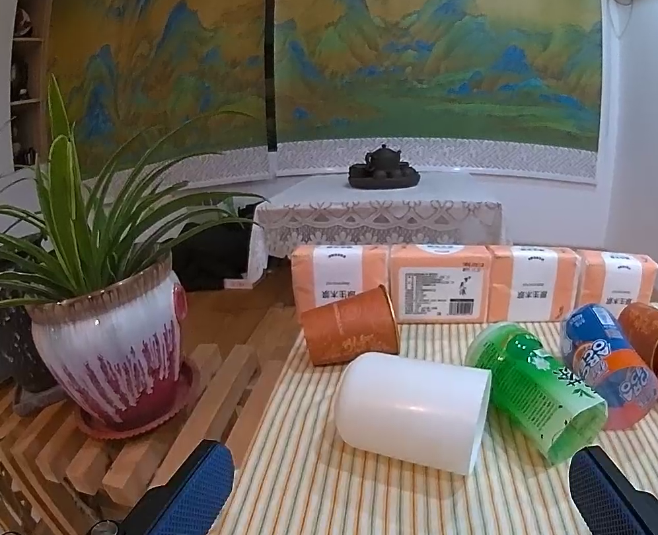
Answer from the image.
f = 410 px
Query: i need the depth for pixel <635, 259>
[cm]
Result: 39.9 centimeters
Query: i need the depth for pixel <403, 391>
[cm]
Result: 24.3 centimeters
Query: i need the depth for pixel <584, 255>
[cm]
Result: 41.7 centimeters
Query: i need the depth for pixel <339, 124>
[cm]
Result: 173.7 centimeters
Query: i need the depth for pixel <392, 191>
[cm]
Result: 124.5 centimeters
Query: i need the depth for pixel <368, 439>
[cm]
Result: 25.0 centimeters
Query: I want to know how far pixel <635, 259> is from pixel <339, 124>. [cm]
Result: 151.1 centimeters
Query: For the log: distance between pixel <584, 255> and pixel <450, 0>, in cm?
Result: 156.6 centimeters
